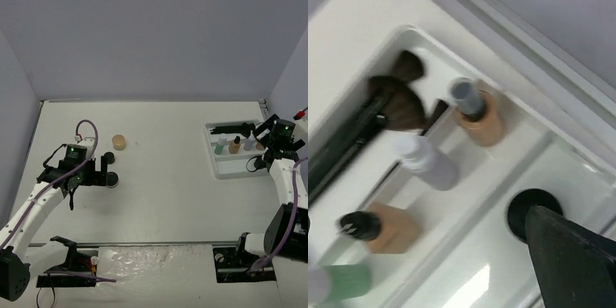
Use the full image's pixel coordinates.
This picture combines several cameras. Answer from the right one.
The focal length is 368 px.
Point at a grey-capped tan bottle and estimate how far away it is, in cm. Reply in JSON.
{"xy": [482, 122], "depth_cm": 30.0}
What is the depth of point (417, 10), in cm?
42.3
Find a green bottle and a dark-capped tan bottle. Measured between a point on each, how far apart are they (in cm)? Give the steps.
Green bottle: at (344, 280), depth ≈ 31.4 cm
Dark-capped tan bottle: at (385, 228), depth ≈ 29.4 cm
Gap across the image ≈ 6.1 cm
Depth gap = 31.4 − 29.4 = 2.0 cm
Distance = √(gap across the image² + depth gap²) = √(6.1² + 2.0²) = 6.4 cm
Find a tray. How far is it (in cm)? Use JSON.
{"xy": [566, 169], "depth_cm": 31.8}
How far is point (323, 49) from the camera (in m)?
0.462
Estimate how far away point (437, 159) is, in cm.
29.1
